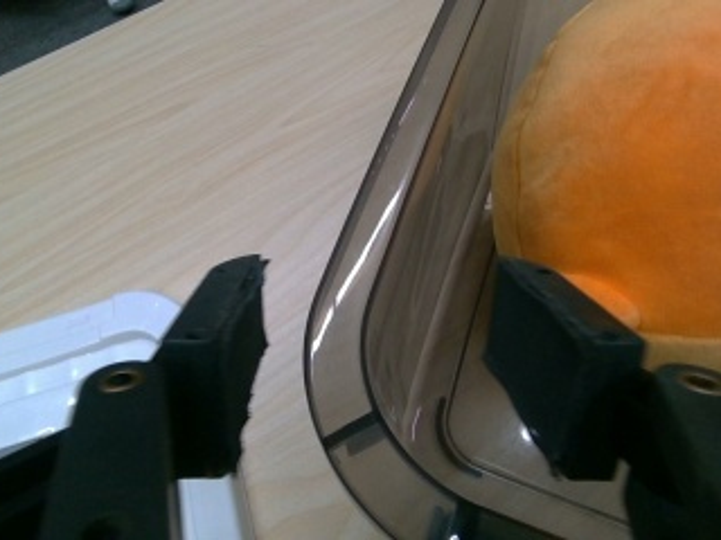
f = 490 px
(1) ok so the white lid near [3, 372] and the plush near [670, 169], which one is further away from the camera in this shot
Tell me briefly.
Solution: The white lid is more distant.
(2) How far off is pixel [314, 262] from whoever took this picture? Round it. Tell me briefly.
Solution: I'd estimate 24 centimeters.
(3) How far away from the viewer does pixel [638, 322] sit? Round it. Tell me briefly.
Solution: About 15 centimeters.
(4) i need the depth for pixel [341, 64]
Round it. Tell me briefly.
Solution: Pixel [341, 64] sits about 31 centimeters away.
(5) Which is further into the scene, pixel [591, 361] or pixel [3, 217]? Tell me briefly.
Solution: Farther: pixel [3, 217]
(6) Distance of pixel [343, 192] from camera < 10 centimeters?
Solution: no
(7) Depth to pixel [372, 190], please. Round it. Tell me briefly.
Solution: About 10 centimeters from the camera.
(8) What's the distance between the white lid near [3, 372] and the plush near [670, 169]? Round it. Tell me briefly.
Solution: The distance is about 27 centimeters.
